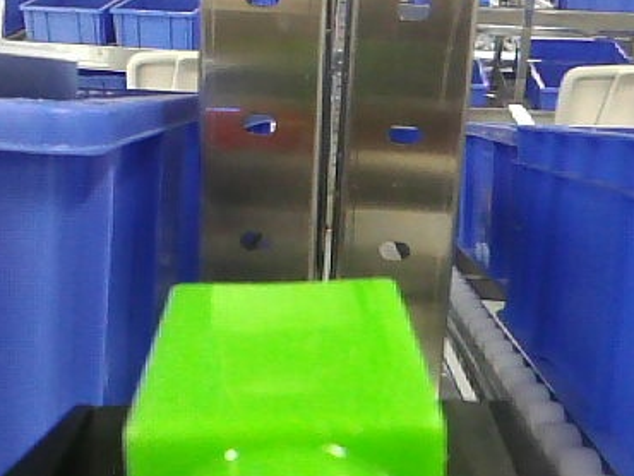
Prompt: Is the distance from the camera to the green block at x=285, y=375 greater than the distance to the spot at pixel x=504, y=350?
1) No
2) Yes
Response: 1

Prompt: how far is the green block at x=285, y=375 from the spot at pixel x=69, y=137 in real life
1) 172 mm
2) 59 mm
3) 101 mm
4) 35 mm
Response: 1

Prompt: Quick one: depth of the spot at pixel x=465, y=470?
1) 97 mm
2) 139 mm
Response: 1

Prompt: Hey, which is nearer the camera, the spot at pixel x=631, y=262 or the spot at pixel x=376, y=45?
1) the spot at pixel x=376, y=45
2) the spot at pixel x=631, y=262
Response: 1

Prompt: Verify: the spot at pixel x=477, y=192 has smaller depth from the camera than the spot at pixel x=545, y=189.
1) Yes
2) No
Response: 2

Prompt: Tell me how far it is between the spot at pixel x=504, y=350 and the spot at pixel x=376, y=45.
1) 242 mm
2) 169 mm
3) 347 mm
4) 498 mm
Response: 3

